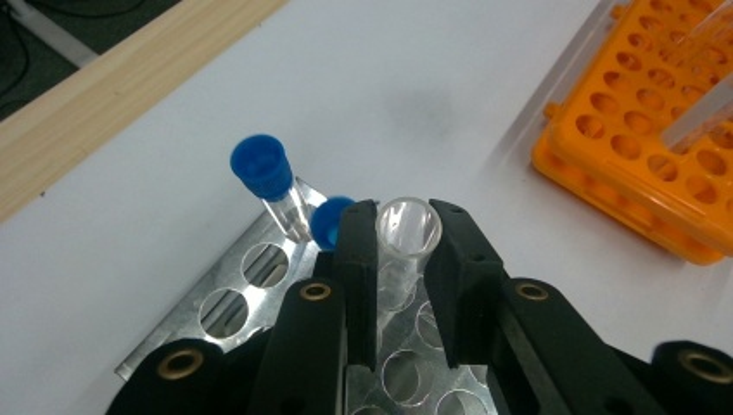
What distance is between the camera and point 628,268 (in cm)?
23.7

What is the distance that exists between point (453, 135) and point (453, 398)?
18.6cm

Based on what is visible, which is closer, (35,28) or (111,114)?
(111,114)

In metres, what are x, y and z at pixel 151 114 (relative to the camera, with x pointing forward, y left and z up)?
(0.270, 0.156, 0.067)

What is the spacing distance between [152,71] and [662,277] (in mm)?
407

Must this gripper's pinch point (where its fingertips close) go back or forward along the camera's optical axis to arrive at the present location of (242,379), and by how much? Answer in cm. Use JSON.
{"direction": "back", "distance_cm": 5.2}

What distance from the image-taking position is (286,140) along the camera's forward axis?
0.870ft

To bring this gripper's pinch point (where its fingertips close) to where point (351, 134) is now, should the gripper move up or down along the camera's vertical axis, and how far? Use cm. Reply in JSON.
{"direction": "up", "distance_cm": 6.1}

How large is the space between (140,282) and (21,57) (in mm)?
1395

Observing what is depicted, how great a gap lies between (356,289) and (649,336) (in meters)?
0.229

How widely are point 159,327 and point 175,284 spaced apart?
8.7cm

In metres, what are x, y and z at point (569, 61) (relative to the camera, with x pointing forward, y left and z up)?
(0.309, -0.168, 0.121)

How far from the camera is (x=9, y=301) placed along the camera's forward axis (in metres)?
0.214

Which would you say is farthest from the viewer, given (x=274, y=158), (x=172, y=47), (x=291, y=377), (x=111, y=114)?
(x=172, y=47)

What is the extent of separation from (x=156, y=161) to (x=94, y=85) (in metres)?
0.117

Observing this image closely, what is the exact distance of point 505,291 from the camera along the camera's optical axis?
71 millimetres

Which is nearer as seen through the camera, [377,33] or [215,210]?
[215,210]

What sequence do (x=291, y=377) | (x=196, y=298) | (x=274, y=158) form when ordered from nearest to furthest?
(x=291, y=377)
(x=274, y=158)
(x=196, y=298)

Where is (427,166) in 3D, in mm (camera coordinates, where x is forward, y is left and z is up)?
(262, -43, 29)

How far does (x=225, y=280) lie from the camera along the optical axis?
0.150 m

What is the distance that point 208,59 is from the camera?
0.320 m

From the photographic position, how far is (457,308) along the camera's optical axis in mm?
79

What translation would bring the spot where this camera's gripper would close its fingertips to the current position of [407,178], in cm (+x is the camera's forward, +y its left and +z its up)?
(14.3, -1.8, 2.7)

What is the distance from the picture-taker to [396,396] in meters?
0.136

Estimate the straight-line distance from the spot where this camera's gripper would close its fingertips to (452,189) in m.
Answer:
0.151

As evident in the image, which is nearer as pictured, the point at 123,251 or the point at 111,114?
the point at 123,251

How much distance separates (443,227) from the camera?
0.092 meters
